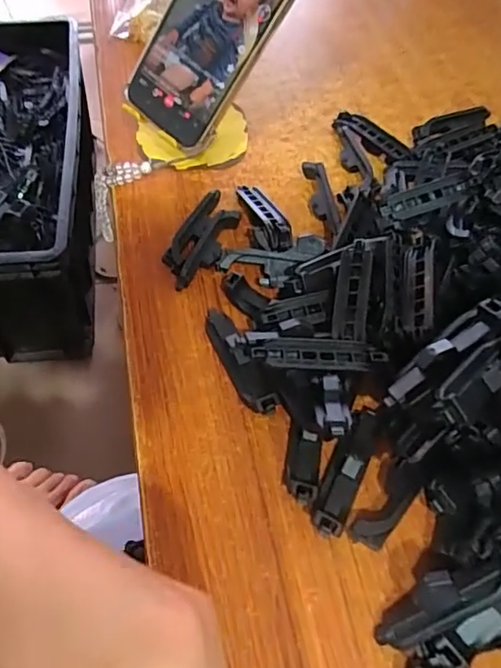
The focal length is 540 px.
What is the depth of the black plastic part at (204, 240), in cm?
37.9
